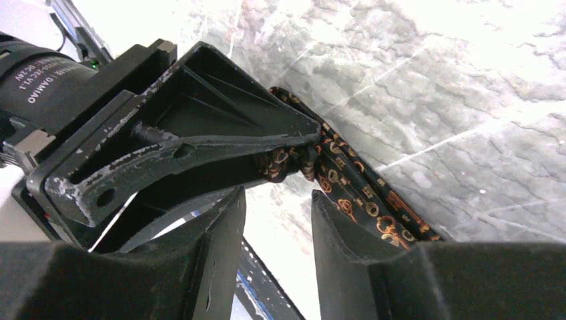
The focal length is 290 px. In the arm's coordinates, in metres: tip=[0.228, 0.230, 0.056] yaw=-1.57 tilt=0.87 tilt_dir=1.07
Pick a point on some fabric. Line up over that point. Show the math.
Fabric: at (329, 163)
Where the gripper would land: (324, 168)
Gap right in the picture ≈ 0.003 m
Gap up in the picture ≈ 0.005 m
Picture right, in the arm's axes = (cos(yaw), sin(yaw)) = (cos(-1.57), sin(-1.57)) = (0.001, -1.000)
Picture up, in the arm's axes = (-sin(yaw), cos(yaw)) = (1.000, 0.001)
Move = gap right × picture right + gap up × picture up = 0.003 × (0.001, -1.000) + 0.005 × (1.000, 0.001) = (0.005, -0.003) m
Target = tip + move = (0.228, 0.230) + (0.005, -0.003) = (0.233, 0.227) m
Length of the move = √(0.005² + (-0.003)²) = 0.006 m
Lined up before the move (within 0.02 m)? 0.006 < 0.02, so yes
